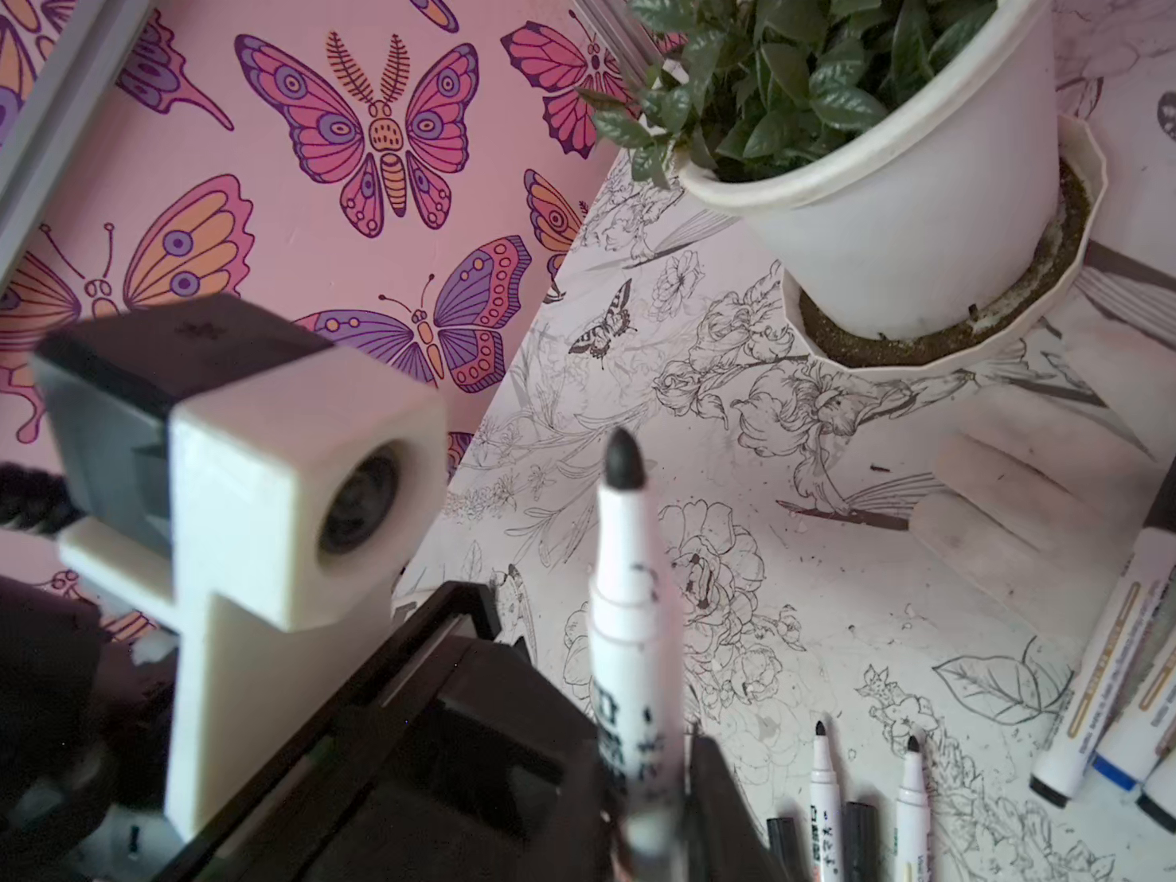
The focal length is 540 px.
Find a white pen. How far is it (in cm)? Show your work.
Pixel: (634, 599)
Edges: (590, 668), (681, 667)
Apparent size = √((681 - 590)² + (668 - 667)²) = 91 px
Physical size ≈ 1.3 cm
Distance from the camera = focal length · physical size / apparent size = 540 · 1.3 / 91 = 7.7 cm
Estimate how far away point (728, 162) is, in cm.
23.9
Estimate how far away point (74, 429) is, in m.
0.074
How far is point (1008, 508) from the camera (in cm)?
24.0
